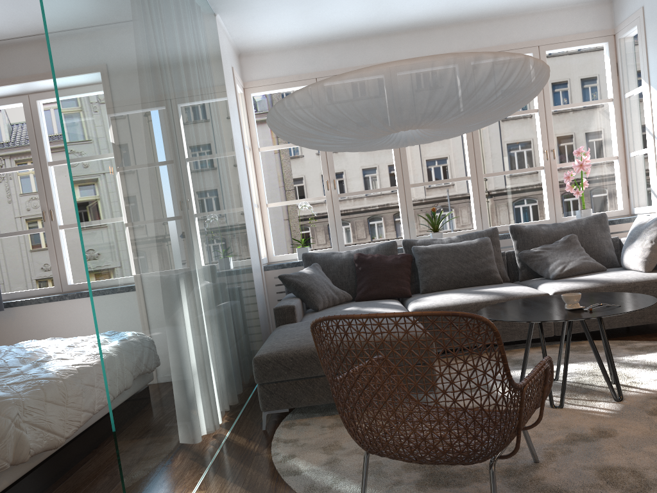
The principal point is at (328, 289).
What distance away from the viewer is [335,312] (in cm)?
406

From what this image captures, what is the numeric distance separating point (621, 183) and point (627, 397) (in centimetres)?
324

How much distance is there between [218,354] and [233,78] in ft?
9.16

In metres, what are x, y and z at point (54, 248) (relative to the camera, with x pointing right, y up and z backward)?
(-2.31, 0.34, -4.78)

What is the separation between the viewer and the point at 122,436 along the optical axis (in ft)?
5.69

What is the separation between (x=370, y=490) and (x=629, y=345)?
2.48m

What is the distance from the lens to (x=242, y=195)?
14.9 feet

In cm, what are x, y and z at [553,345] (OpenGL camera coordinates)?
(161, -40, -405)

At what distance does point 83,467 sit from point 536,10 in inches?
205

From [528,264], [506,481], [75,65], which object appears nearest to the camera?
[75,65]

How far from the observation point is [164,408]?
2.13 meters

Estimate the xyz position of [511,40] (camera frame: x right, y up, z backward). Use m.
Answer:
(1.68, 2.29, -5.23)

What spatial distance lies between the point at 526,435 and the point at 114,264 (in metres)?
1.59

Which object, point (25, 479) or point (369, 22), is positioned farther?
point (369, 22)

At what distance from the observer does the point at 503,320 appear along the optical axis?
8.85 ft

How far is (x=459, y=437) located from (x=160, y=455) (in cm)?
105

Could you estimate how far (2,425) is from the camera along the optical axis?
7.09 feet

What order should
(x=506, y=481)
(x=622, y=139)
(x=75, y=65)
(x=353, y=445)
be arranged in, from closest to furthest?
1. (x=75, y=65)
2. (x=506, y=481)
3. (x=353, y=445)
4. (x=622, y=139)

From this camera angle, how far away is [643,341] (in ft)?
12.6

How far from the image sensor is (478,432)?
1707mm

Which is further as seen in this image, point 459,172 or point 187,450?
point 459,172

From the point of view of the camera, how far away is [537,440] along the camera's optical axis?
2381 mm
